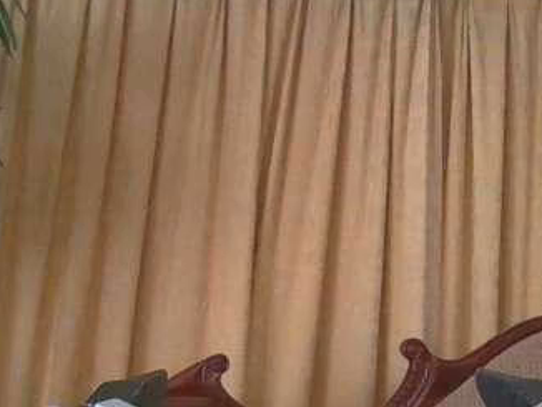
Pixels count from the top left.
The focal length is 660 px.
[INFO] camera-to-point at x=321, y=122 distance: 2.49 m
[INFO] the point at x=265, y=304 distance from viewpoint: 2.38 m
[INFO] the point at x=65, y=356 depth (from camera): 2.30 m
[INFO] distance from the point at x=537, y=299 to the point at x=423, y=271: 0.49 m
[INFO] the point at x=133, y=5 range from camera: 2.51 m
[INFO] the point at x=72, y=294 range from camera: 2.33 m
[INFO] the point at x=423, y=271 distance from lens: 2.37 m
